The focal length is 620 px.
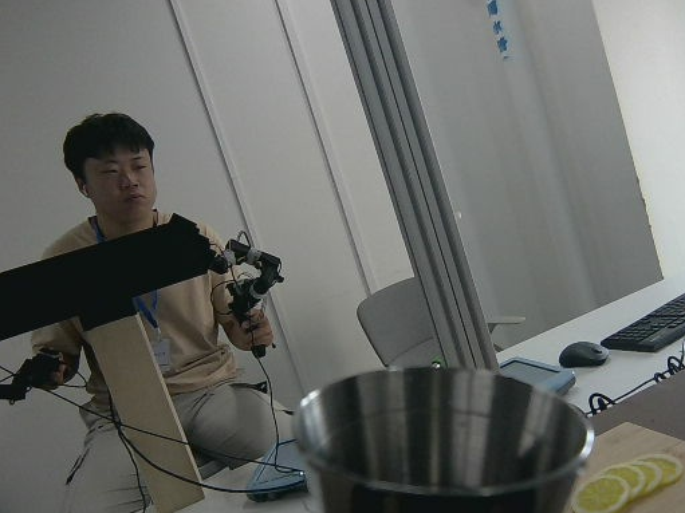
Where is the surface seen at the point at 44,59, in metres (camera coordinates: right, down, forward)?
(-1.112, -0.737, 2.424)

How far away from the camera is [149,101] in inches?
99.66

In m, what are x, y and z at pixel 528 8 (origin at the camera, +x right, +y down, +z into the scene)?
(0.777, -1.034, 2.601)

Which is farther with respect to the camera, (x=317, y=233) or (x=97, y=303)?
(x=317, y=233)

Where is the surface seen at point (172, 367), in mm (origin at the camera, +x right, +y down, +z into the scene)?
(-448, 294, 1661)

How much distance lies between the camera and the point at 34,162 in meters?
2.396

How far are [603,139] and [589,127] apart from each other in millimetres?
85

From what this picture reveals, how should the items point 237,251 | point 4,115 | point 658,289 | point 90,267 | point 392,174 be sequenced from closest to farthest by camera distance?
point 392,174, point 90,267, point 237,251, point 658,289, point 4,115

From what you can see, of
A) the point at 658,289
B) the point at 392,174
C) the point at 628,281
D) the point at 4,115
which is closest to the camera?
the point at 392,174

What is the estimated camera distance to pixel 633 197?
7.959 feet

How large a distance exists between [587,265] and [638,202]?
407 mm

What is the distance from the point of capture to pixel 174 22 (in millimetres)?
2572

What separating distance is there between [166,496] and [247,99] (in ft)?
5.939

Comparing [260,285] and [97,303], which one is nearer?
[97,303]

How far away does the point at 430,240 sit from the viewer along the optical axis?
28.32 inches

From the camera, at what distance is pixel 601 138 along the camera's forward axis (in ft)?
8.135

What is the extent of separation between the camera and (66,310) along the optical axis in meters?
1.192

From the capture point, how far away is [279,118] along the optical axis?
2683 mm

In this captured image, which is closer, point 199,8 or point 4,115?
point 4,115

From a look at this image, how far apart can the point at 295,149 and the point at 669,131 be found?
1532mm

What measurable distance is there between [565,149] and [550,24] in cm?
50.9

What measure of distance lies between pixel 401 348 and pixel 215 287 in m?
0.840

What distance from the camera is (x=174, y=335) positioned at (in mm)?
1696
